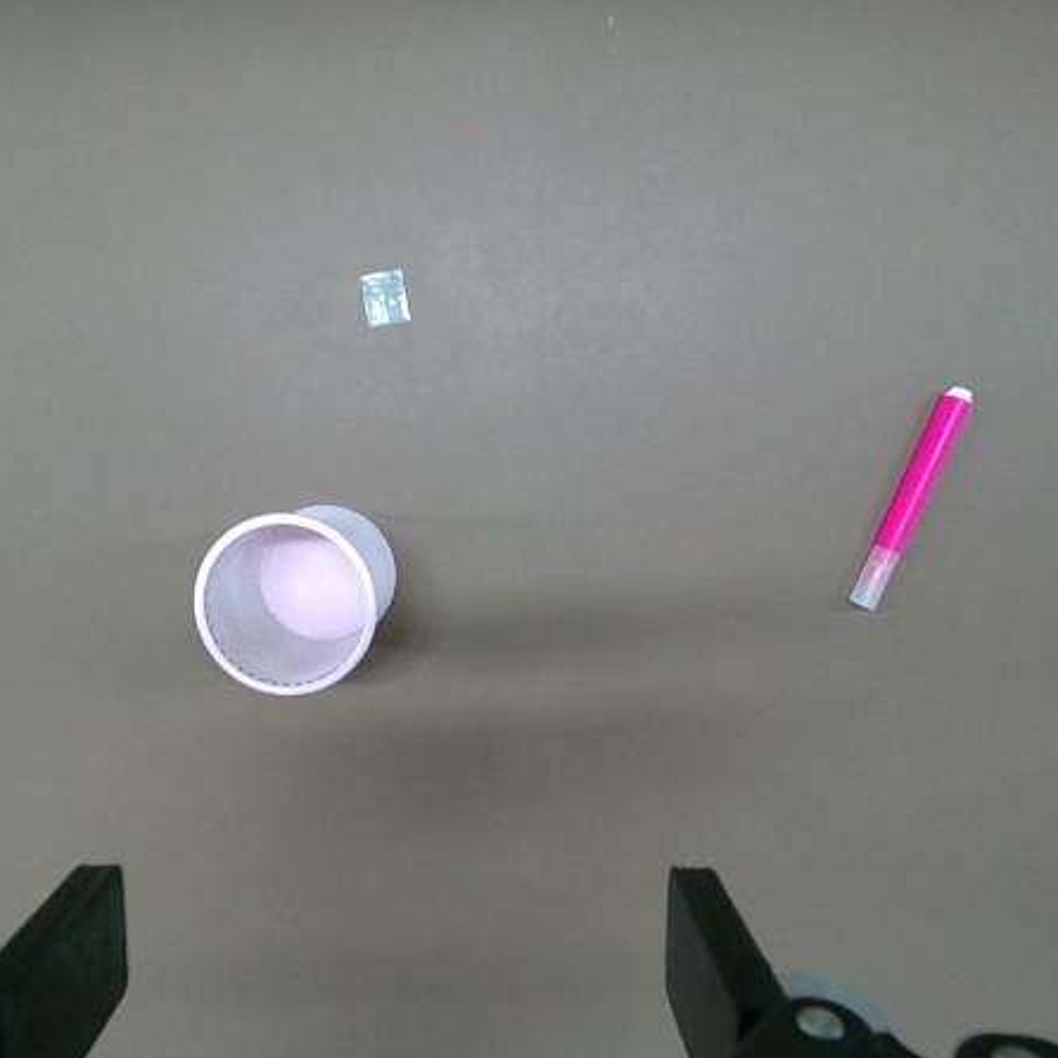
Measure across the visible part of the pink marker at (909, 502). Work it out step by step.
Actual span ≈ 12.9 cm
Endpoints: (861, 607), (962, 389)
Span in the image = √((962 − 861)² + (607 − 389)²) = 240 px
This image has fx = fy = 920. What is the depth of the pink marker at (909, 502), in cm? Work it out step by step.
Depth = focal length × actual span ÷ span in the image = 920 × 12.9 ÷ 240 = 49.5 cm
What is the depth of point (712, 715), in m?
0.532
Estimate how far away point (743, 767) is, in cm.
53.5
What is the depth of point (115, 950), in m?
0.147
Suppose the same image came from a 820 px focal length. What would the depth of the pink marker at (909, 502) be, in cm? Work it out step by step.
Depth = focal length × actual span ÷ span in the image = 820 × 12.9 ÷ 240 = 44.1 cm
